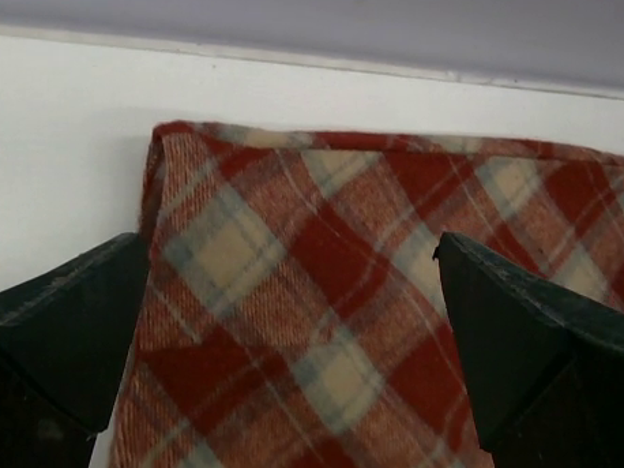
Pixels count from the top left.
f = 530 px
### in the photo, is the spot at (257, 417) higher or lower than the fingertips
lower

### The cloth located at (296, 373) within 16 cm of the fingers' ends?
yep

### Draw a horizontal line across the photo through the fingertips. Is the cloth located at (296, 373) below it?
yep

